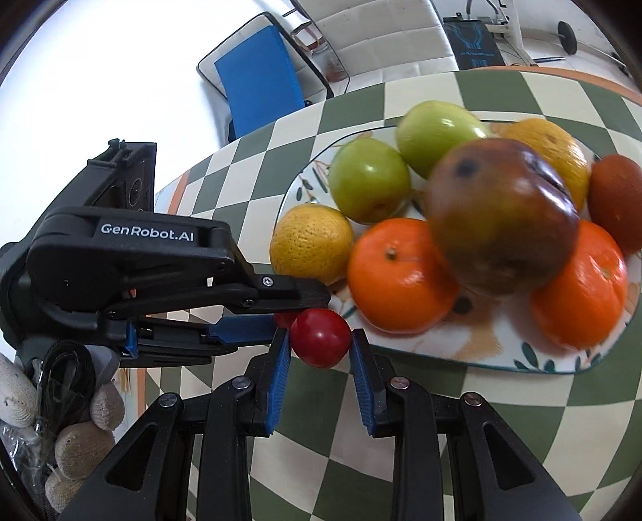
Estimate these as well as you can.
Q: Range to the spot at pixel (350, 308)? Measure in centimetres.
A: Approximately 16.3 centimetres.
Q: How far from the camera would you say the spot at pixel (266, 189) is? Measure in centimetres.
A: Approximately 26.9 centimetres.
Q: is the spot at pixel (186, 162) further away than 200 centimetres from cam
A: Nope.
